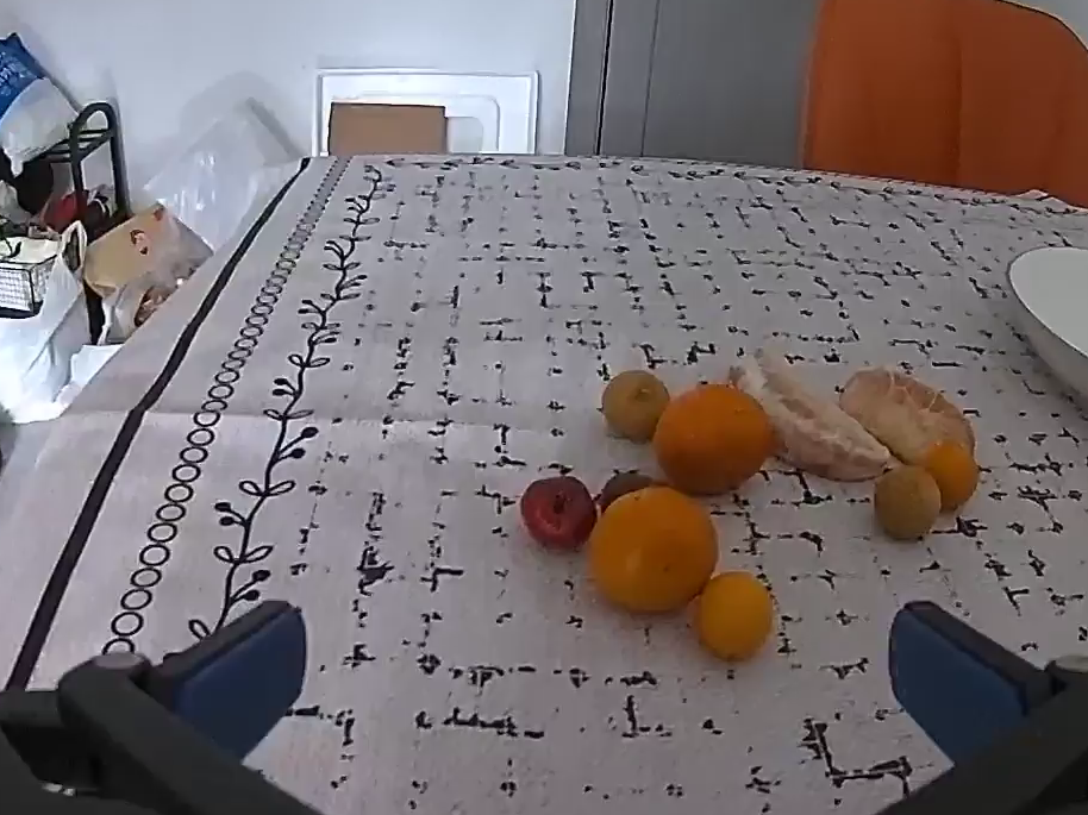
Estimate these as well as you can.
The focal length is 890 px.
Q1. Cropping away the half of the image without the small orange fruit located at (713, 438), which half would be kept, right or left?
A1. right

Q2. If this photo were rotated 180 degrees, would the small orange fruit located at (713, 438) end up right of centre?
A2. no

